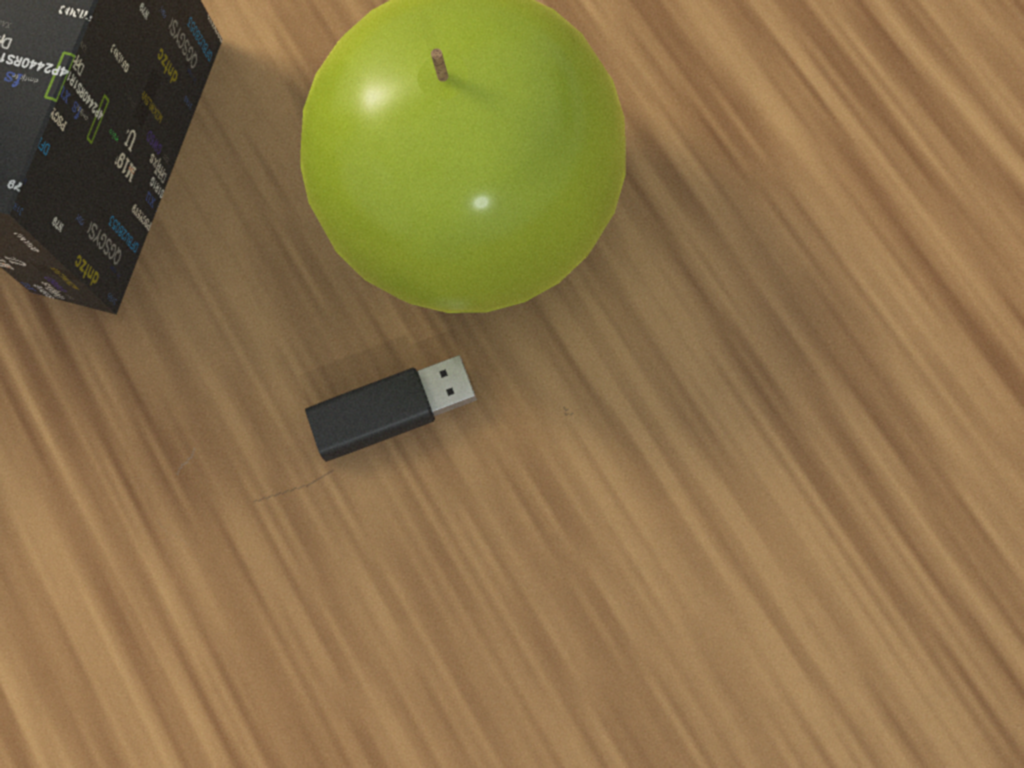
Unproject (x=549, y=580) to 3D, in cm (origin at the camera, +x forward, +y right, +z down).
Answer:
(35.9, 0.9, 4.9)

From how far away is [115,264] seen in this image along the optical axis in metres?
0.382

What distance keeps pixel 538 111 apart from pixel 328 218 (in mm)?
57

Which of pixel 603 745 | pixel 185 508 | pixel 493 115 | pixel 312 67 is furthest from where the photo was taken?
pixel 312 67

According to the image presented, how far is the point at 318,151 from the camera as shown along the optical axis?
1.089 feet

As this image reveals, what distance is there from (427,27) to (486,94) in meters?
0.023

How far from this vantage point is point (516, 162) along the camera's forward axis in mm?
318

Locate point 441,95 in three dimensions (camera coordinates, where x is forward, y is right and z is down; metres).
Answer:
(0.317, -0.016, -0.064)

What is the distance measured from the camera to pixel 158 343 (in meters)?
0.387

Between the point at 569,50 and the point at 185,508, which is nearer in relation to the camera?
the point at 569,50

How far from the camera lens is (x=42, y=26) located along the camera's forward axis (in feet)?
1.109

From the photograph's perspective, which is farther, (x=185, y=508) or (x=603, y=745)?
(x=185, y=508)

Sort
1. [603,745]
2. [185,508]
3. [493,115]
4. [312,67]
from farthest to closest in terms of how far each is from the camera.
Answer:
[312,67] → [185,508] → [603,745] → [493,115]

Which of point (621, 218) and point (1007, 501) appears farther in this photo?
point (621, 218)

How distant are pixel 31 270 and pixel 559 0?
0.164 metres

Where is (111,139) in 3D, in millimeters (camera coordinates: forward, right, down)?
(363, -102, -62)

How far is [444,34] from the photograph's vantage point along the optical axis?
32.3 centimetres

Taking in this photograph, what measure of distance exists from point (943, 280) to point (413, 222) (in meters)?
0.144

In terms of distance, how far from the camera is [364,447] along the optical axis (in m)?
0.370

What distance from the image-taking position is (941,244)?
375mm

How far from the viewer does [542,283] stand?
0.345 meters

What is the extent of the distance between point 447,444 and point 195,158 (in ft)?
0.368

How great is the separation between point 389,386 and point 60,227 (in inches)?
3.54
